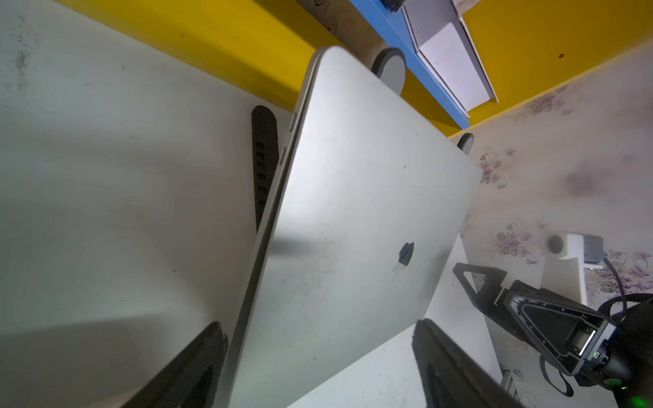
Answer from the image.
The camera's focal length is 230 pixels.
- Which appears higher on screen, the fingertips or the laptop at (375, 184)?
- the laptop at (375, 184)
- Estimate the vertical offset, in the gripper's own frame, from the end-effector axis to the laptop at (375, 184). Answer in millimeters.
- 31 mm up
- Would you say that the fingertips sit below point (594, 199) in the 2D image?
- yes
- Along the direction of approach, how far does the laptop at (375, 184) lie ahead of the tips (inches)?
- 2.9 in
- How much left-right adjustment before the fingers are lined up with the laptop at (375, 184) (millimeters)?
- 34 mm to the right
